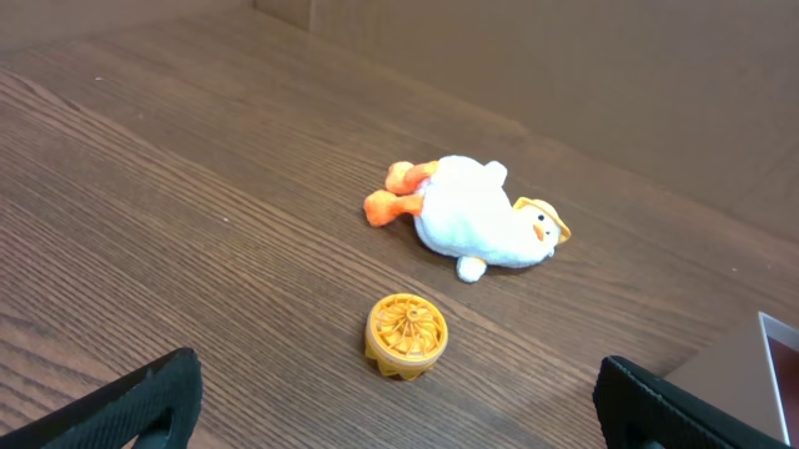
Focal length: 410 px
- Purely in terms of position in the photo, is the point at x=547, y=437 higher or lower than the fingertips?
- Lower.
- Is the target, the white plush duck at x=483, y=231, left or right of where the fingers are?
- Right.
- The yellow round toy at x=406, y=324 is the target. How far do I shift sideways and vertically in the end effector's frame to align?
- Right by 0.4 centimetres and down by 9.3 centimetres.
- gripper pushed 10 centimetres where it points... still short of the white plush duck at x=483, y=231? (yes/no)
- Yes.
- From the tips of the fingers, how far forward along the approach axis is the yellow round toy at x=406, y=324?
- 12.7 centimetres.
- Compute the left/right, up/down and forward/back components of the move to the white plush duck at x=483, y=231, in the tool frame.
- Right by 6.3 centimetres, down by 6.8 centimetres and forward by 20.6 centimetres.
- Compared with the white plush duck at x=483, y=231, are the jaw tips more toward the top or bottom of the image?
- Bottom.
